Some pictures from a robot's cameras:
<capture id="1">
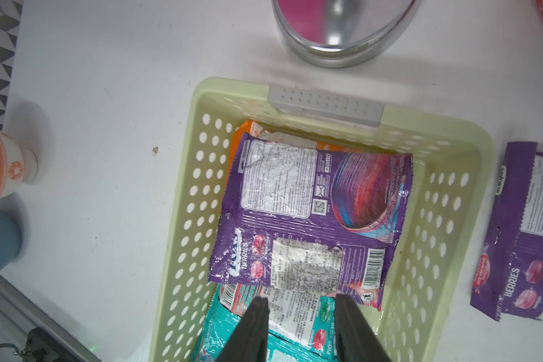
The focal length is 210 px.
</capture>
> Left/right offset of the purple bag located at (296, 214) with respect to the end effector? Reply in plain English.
Around 0.9 cm right.
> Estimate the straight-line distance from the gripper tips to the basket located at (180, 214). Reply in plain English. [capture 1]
I estimate 12.6 cm.
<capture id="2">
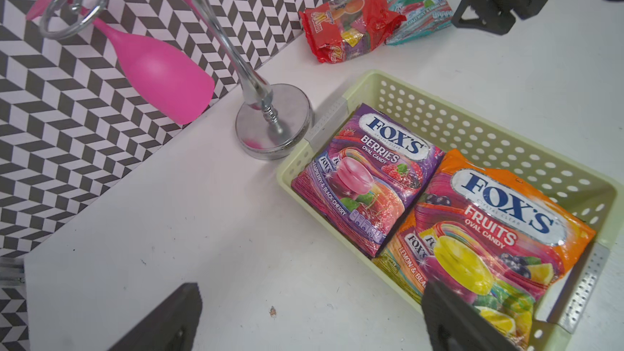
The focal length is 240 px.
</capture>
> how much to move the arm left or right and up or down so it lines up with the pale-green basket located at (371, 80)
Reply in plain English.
Jog 10.6 cm right and 1.4 cm up.
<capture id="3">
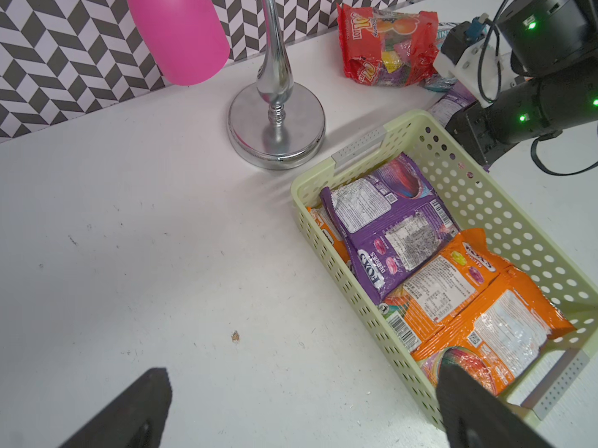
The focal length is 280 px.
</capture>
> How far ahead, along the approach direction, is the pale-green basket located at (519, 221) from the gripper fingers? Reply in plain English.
I'd say 21.7 cm.
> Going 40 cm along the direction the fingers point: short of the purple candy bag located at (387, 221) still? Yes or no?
No.
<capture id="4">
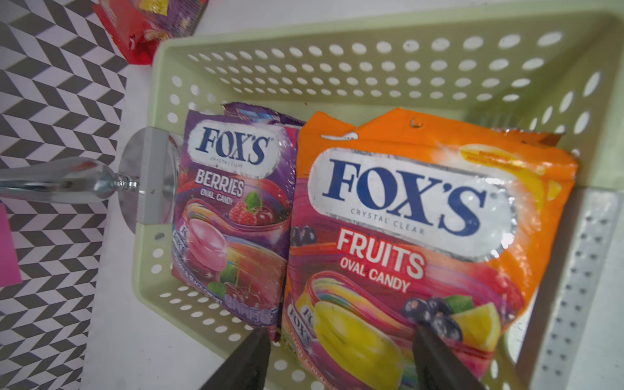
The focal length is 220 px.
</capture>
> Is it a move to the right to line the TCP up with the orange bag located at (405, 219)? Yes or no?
Yes.
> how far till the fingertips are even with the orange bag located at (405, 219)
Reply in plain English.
That'd be 2.5 cm.
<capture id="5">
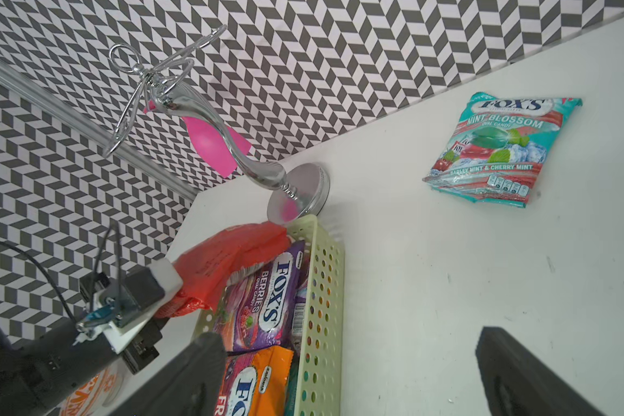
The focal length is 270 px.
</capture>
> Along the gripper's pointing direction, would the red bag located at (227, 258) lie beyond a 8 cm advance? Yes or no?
Yes.
